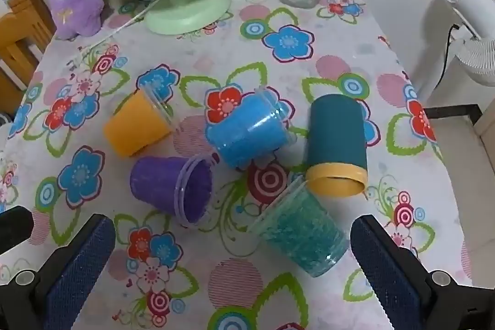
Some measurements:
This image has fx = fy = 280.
- Is a gripper opening of 1.3 in too small to fit around the blue cup at x=253, y=130? Write 1 for yes and 0 for no.
= 1
- Would the robot find the purple cup at x=177, y=186 too wide for its fingers, which open to 1.1 in? Write 1 for yes and 0 for no.
= 1
- Relative to the purple cup at x=177, y=186, is the blue cup at x=253, y=130 on the left or the right in the image?
= right
- Is the orange cup at x=141, y=123 found to the left or right of the blue cup at x=253, y=130 in this wrist-cam image?
= left
- In this image, would the purple cup at x=177, y=186 be right or left of the purple plush toy?
= right
- The orange cup at x=141, y=123 is the goal: which vertical direction on screen gets the purple cup at x=177, y=186 there?
= up
- With the camera as the reference point, is the purple plush toy farther or closer than the orange cup at x=141, y=123?
= farther
